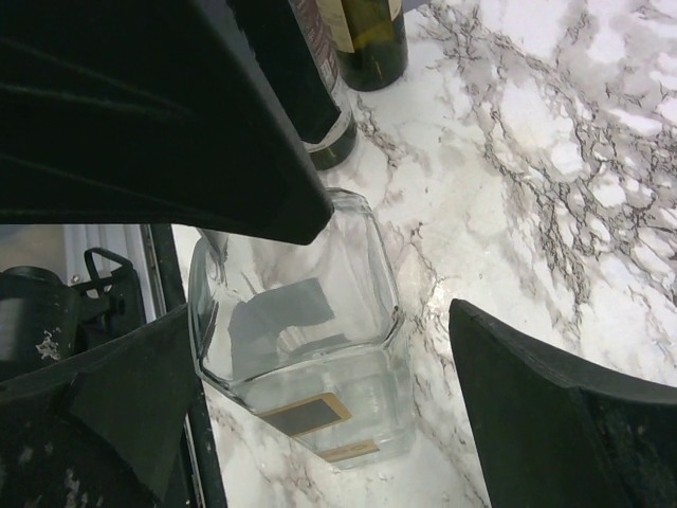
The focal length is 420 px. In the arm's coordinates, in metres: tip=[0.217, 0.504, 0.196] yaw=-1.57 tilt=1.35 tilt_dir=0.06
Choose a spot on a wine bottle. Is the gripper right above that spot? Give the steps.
Wine bottle: at (365, 26)
Going straight down, the gripper lands at: (325, 311)
Offset right in the picture ≈ 0.007 m
Offset up in the picture ≈ 0.288 m
Picture right, in the arm's axes = (cos(yaw), sin(yaw)) = (cos(-1.57), sin(-1.57)) = (0.001, -1.000)
Picture up, in the arm's axes = (-sin(yaw), cos(yaw)) = (1.000, 0.001)
Move = offset right × picture right + offset up × picture up = 0.007 × (0.001, -1.000) + 0.288 × (1.000, 0.001) = (0.288, -0.007) m
Target = tip + move = (0.217, 0.504) + (0.288, -0.007) = (0.505, 0.497) m
Length of the move = √(0.288² + (-0.007)²) = 0.288 m
Lined up (within 0.02 m)? 0.288 ≥ 0.02, so no
